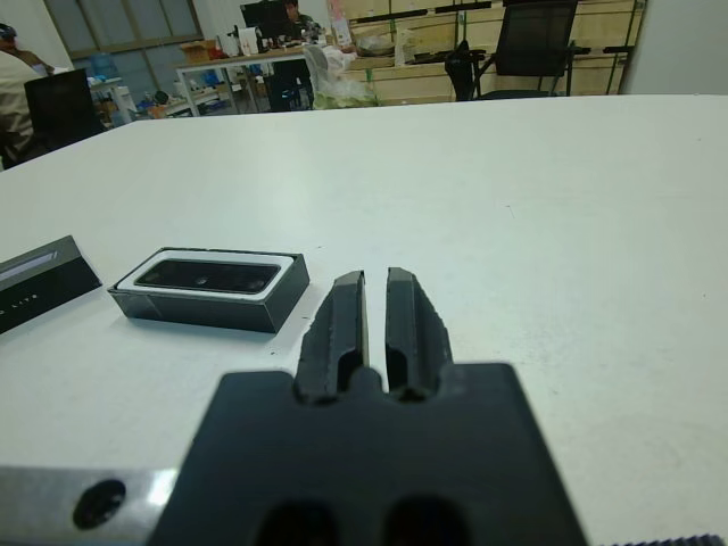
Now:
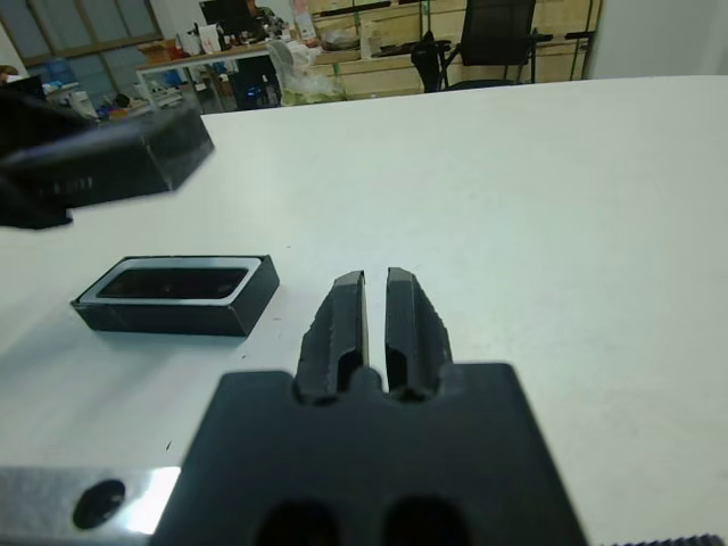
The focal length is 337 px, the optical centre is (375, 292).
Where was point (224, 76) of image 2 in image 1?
[260, 78]
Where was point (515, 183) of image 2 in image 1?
[548, 197]
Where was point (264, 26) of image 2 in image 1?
[301, 31]
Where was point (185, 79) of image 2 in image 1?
[223, 79]
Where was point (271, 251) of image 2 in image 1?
[303, 250]
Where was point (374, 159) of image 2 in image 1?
[405, 166]
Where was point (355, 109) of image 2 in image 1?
[388, 115]
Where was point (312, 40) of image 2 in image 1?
[347, 46]
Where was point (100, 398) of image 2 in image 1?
[133, 382]
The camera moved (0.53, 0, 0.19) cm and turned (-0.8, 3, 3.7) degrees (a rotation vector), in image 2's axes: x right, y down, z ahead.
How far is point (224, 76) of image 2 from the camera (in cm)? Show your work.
Same point in image 1: (260, 78)
Lens distortion: small
Without the rotation = (260, 78) rotated by (0.8, -3, -3.7) degrees = (225, 75)
Disparity in x = 225 − 224 = 1 px, too small to triangulate
Depth by eye ≈ 334.4 cm
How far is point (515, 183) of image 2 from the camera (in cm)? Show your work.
Same point in image 1: (548, 197)
Lens distortion: small
Without the rotation = (548, 197) rotated by (0.8, -3, -3.7) degrees = (521, 184)
Disparity in x = 521 − 515 = 6 px, too small to triangulate
Depth by eye ≈ 28.0 cm
